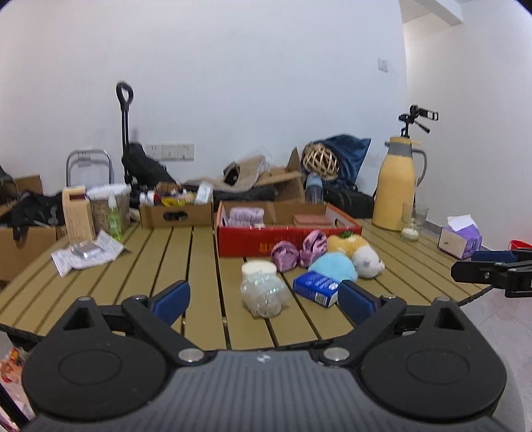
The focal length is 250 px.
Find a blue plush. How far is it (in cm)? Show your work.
Position in the image: (332, 266)
Edge pixels: (317, 258), (357, 275)
Span in the image = sqrt((357 - 317)^2 + (275 - 258)^2) = 43 px
True span: about 8.1 cm
Distance = focal length * true span / span in the image = 250 * 8.1 / 43 = 47.1 cm
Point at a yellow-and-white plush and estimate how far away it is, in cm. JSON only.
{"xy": [359, 253], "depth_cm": 46.0}
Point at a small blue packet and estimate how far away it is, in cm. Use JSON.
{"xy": [316, 287], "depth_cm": 36.8}
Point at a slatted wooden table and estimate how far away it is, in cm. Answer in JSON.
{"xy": [186, 266], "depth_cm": 46.4}
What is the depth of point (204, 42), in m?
1.018
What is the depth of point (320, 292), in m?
0.359
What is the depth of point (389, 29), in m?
1.179
